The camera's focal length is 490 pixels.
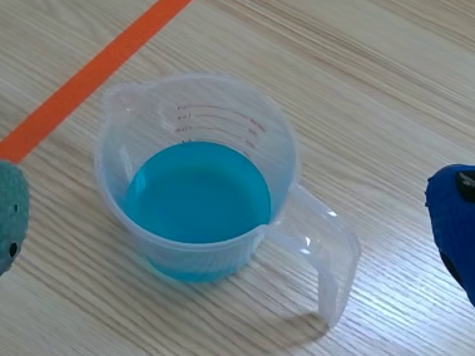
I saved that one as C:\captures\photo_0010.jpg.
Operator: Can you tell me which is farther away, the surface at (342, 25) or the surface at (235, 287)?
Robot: surface at (342, 25)
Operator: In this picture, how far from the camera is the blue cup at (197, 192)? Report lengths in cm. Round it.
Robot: 29
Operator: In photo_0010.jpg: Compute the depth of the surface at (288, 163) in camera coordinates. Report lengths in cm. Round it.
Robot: 24
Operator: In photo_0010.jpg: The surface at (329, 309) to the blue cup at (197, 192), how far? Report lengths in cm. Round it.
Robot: 10
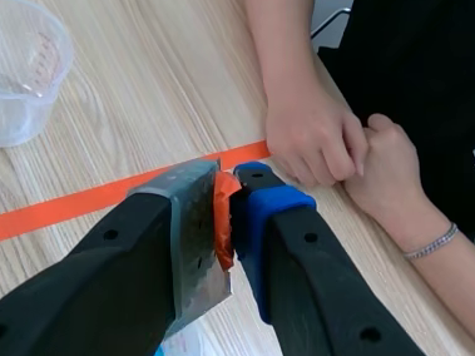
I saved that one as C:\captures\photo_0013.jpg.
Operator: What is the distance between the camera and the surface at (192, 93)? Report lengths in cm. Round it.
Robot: 51
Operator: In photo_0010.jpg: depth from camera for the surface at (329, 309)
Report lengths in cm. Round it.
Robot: 27
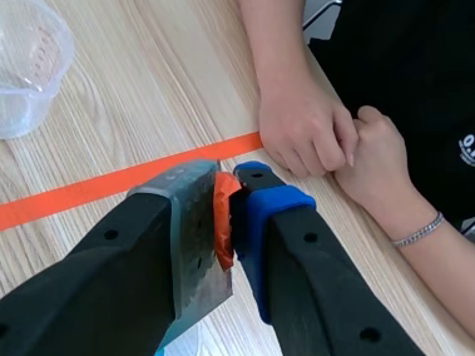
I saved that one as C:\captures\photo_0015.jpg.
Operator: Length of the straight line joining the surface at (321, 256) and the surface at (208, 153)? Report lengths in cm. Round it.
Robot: 42
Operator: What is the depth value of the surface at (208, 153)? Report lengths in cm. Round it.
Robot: 50
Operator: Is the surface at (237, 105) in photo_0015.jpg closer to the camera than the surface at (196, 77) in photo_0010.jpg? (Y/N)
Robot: N
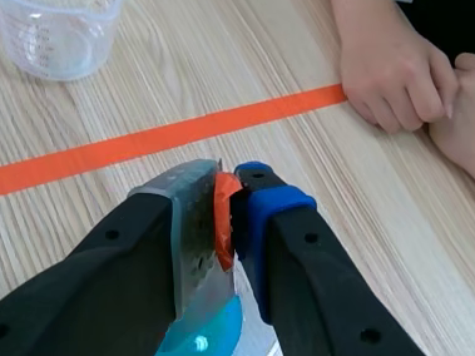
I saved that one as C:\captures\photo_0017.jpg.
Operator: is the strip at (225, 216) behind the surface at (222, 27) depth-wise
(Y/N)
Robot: N
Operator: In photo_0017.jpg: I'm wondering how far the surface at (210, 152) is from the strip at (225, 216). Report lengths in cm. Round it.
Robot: 27
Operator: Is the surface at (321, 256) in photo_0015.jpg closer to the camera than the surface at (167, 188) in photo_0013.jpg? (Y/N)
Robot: Y
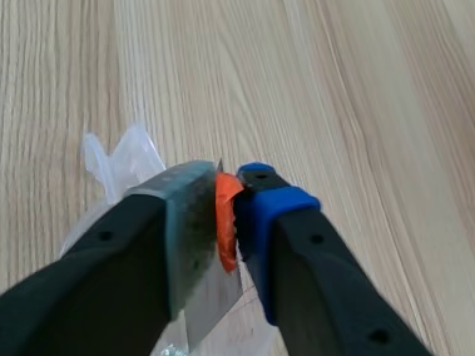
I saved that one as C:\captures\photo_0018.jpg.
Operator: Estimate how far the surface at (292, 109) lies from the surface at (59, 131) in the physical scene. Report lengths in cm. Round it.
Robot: 16
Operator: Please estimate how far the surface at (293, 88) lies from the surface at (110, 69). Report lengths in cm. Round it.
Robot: 13
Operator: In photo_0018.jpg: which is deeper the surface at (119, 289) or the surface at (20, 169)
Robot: surface at (20, 169)
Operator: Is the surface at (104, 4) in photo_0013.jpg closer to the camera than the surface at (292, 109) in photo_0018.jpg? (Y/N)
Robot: N
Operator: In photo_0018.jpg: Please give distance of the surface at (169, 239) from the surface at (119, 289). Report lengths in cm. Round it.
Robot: 2
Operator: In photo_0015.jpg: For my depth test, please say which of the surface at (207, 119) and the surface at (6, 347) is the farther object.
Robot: surface at (207, 119)
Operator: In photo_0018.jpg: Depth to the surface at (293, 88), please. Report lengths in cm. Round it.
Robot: 37
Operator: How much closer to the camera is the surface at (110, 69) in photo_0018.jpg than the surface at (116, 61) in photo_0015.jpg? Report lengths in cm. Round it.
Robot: 16
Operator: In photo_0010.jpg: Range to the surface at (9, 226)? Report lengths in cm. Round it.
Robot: 11
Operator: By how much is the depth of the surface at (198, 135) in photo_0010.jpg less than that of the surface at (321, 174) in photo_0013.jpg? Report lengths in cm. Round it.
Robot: 21
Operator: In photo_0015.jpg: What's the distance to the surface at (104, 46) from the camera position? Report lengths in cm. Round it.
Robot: 50
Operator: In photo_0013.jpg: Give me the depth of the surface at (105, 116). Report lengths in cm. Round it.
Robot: 45
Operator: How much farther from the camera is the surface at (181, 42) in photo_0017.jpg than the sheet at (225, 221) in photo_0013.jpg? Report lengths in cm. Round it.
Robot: 30
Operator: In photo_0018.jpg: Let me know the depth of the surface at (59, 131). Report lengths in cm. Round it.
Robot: 31
